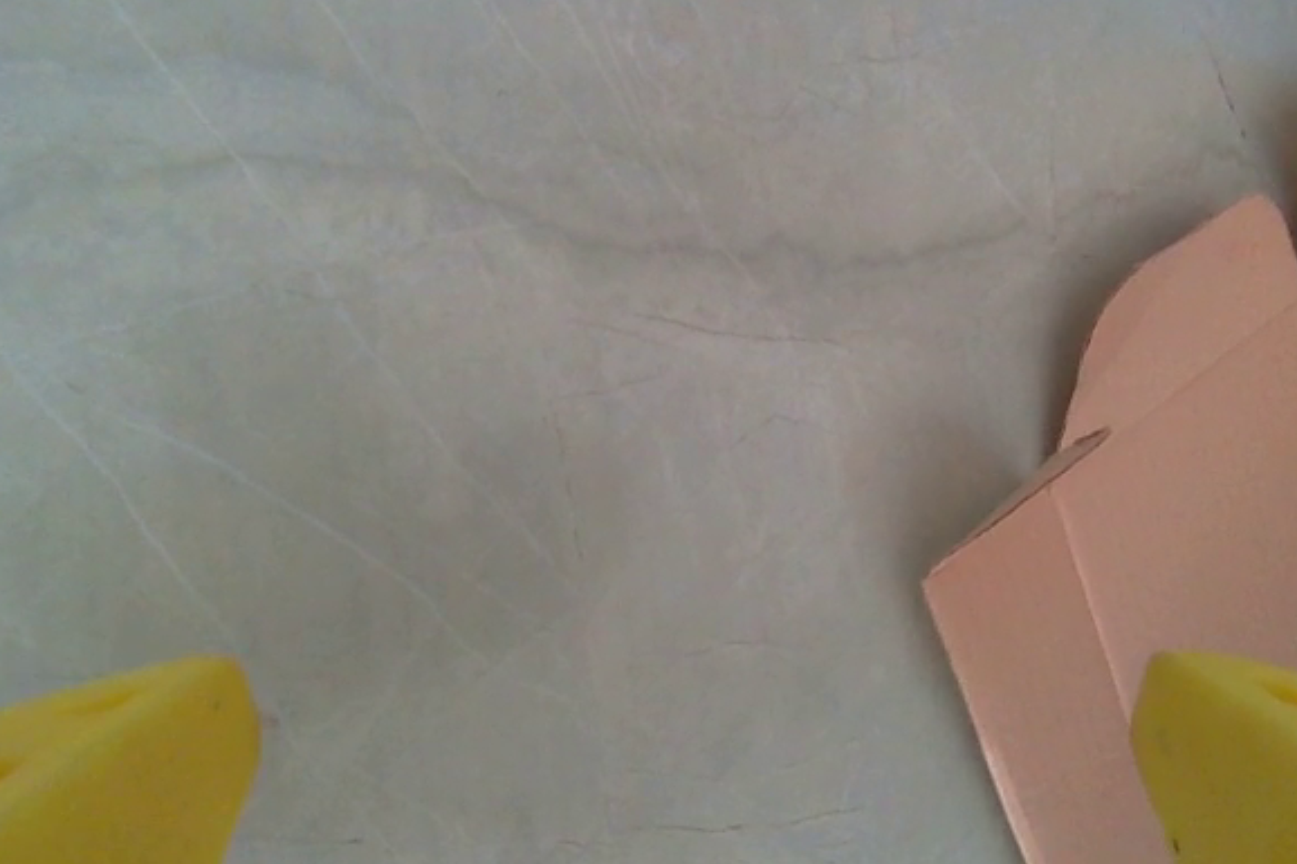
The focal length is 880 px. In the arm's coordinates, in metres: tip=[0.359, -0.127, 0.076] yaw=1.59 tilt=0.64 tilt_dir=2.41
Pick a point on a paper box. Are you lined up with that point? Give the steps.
Paper box: at (1224, 501)
Where the gripper would land if lowered vertically: (529, 584)
Offset right in the image: about 0.174 m
Offset up in the image: about 0.002 m
Image right, in the arm's axes = (cos(yaw), sin(yaw)) = (cos(1.59), sin(1.59)) = (-0.019, 1.000)
Image up, in the arm's axes = (-sin(yaw), cos(yaw)) = (-1.000, -0.019)
Move = offset right * image right + offset up * image up = 0.174 * (-0.019, 1.000) + 0.002 * (-1.000, -0.019) = (-0.005, 0.174) m
Target = tip + move = (0.359, -0.127) + (-0.005, 0.174) = (0.354, 0.047) m
Length of the move = sqrt((-0.005)^2 + 0.174^2) = 0.174 m
Lined up (within 0.02 m)? 0.174 >= 0.02, so no
